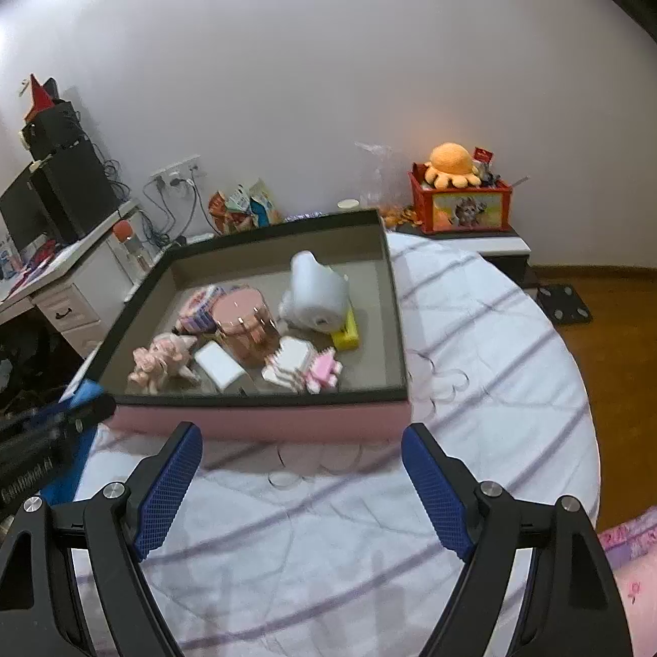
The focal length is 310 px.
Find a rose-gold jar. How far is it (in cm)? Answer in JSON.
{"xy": [248, 334], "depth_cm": 24.2}
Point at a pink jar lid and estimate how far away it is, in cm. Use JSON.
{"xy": [236, 309], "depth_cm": 24.6}
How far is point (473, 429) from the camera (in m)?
0.18
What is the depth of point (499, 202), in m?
0.79
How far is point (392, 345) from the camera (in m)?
0.25
